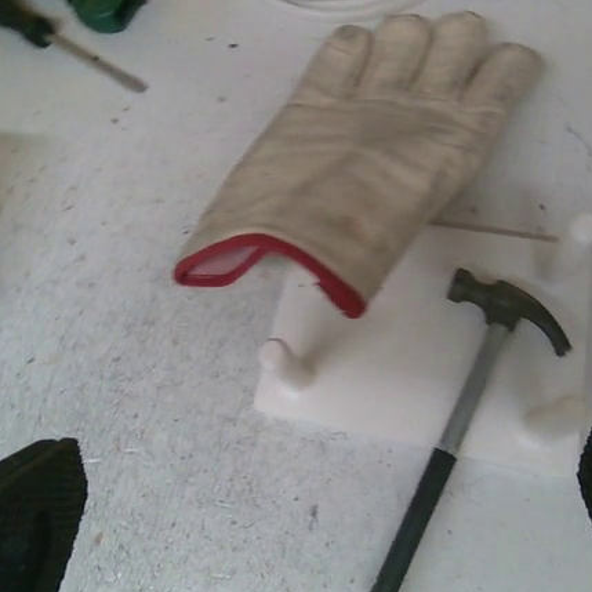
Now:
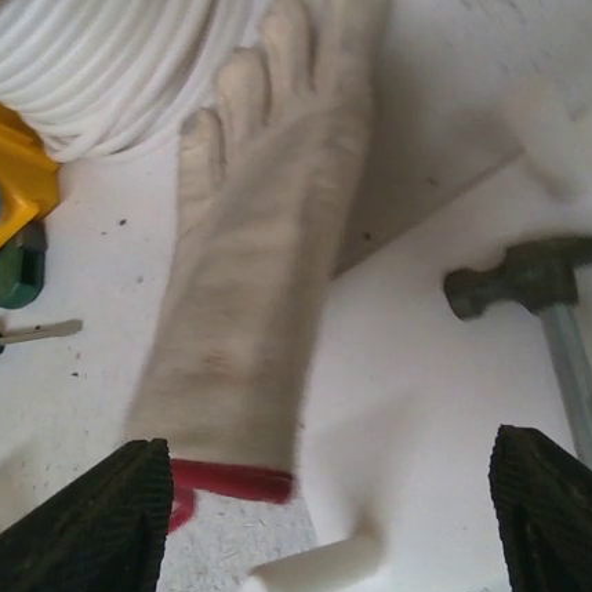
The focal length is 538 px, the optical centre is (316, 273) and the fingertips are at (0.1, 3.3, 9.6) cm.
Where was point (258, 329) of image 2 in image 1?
[384, 224]
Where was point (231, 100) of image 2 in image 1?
[388, 44]
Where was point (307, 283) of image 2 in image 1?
[418, 220]
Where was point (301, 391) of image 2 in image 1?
[389, 271]
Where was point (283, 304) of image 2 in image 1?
[405, 222]
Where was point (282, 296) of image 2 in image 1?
[403, 216]
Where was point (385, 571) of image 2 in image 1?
[302, 393]
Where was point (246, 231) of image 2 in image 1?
[390, 161]
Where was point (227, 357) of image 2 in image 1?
[358, 225]
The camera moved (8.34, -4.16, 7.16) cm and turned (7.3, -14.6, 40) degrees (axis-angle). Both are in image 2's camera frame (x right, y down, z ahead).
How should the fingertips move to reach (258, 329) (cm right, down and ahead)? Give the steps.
Match in image 1: (384, 224)
Lens distortion: small
With the camera's turn undone = (384, 224) rotated by (-7.3, 14.6, -40) degrees = (491, 205)
Disparity in x = 491 - 258 = 233 px
Pixels from centre = 491 - 316 = 175 px
Depth = (focal length · move right - pixels from centre · move ahead) / disparity = (538 · 8.34 - 175 · 7.16) / 233 = (4486.92 - 1253) / 233 = 3233.92 / 233 = 13.9 cm
Right of the camera = (x - centre x) · depth / focal length = (258 - 316) · 13.9 / 538 = -1.5 cm
Down from the camera = (y - centre y) · depth / focal length = (329 - 273) · 13.9 / 538 = 1.4 cm
From the fingertips = (right, down, depth) - fingertips = (-1.5, 1.4, 13.9) - (0.1, 3.3, 9.6) = (-1.6, -1.9, 4.3) cm
Would closing now pinch that exact spot? no
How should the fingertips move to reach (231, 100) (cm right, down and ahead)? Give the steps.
Match in image 1: (388, 44)
Lens distortion: small
With the camera's turn undone = (388, 44) rotated by (-7.3, 14.6, -40) degrees = (373, 73)
Disparity in x = 373 - 231 = 142 px
Pixels from centre = 373 - 316 = 57 px
Depth = (focal length · move right - pixels from centre · move ahead) / disparity = (538 · 8.34 - 57 · 7.16) / 142 = (4486.92 - 408.12) / 142 = 4078.8 / 142 = 28.7 cm
Right of the camera = (x - centre x) · depth / focal length = (231 - 316) · 28.7 / 538 = -4.5 cm
Down from the camera = (y - centre y) · depth / focal length = (100 - 273) · 28.7 / 538 = -9.2 cm
From the fingertips = (right, down, depth) - fingertips = (-4.5, -9.2, 28.7) - (0.1, 3.3, 9.6) = (-4.6, -12.5, 19.1) cm
Would closing now pinch that exact spot? no
